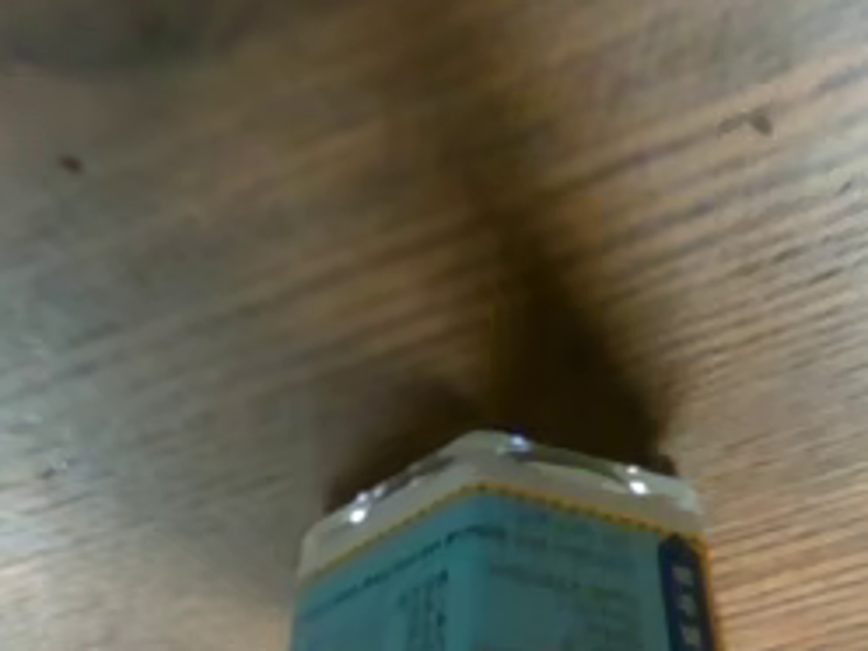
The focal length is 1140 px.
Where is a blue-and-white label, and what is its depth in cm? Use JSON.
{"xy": [516, 607], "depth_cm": 8.9}
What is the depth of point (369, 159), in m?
0.088
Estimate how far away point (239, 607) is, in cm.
12.6
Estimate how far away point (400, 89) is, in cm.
8.4
